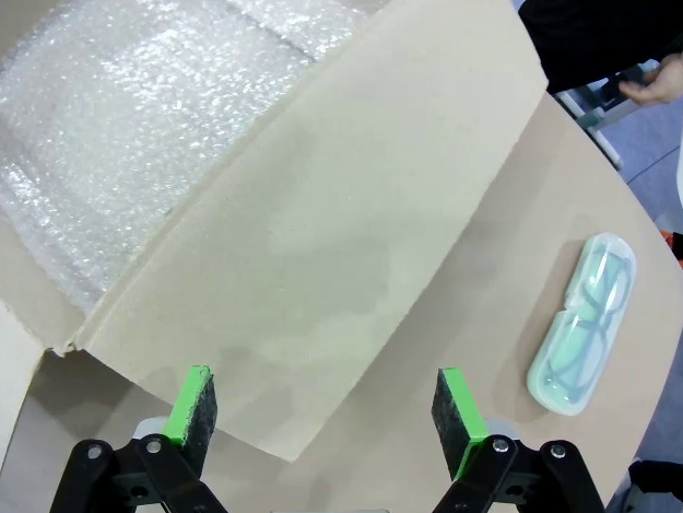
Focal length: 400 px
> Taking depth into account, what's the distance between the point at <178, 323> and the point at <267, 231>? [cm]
That's roughly 5.1 centimeters.
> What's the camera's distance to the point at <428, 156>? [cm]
19.6 centimeters from the camera.
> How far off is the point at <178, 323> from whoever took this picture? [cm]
The depth is 14.5 centimeters.
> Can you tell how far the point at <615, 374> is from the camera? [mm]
Its depth is about 292 millimeters.
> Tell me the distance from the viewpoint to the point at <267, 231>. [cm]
I'd estimate 15.8 centimeters.
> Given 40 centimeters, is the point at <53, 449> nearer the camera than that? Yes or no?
yes
